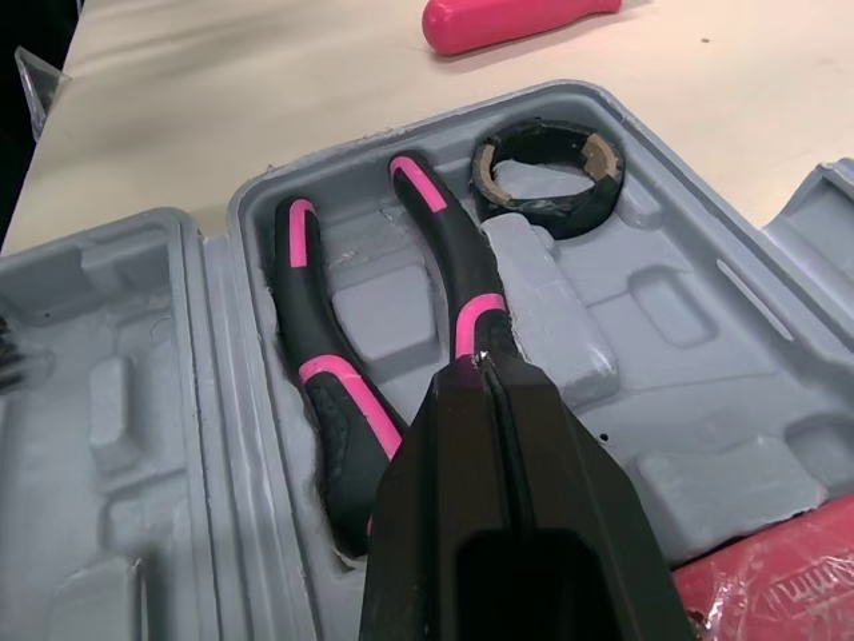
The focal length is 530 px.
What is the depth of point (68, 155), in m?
0.224
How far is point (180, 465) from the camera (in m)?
0.123
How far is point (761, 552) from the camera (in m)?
0.088
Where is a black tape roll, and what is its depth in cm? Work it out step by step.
Location: (535, 140)
Endpoints: (474, 157), (619, 194)
Size in the image = √((619 − 474)² + (194 − 157)²) = 150 px
Physical size ≈ 4.4 cm
Distance = focal length × physical size / size in the image = 530 × 4.4 / 150 = 15.5 cm
